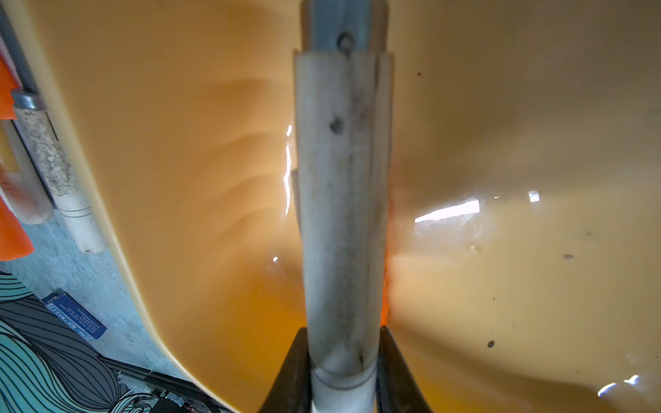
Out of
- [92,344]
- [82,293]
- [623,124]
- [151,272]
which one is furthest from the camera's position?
[92,344]

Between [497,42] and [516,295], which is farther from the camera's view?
[516,295]

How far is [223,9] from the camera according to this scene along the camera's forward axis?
0.071 metres

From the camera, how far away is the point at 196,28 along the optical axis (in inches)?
2.68

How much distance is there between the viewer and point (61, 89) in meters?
0.052

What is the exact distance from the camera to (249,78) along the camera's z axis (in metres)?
0.088

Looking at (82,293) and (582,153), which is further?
(82,293)

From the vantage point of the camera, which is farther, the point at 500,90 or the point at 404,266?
the point at 404,266

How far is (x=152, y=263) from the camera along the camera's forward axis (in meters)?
0.090

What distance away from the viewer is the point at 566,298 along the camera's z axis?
103mm

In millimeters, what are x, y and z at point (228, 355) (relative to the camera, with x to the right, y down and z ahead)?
(-55, 75, 134)

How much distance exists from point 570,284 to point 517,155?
0.063m

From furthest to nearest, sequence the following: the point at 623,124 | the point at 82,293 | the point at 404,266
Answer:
the point at 82,293, the point at 404,266, the point at 623,124

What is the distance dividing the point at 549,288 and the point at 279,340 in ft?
0.465

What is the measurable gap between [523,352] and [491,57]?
143 millimetres

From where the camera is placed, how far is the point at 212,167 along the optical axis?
0.310 feet

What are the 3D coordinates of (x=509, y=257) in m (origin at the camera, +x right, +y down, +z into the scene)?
(0.080, 0.021, 0.103)

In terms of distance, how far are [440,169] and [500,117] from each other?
0.026 metres

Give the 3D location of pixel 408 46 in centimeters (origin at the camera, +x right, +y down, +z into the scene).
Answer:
(2.7, -5.1, 8.0)

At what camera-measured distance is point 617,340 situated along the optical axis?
10.5cm

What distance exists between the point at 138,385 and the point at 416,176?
0.821m

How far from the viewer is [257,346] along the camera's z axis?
14.1 centimetres

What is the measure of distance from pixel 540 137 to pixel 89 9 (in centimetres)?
12.5
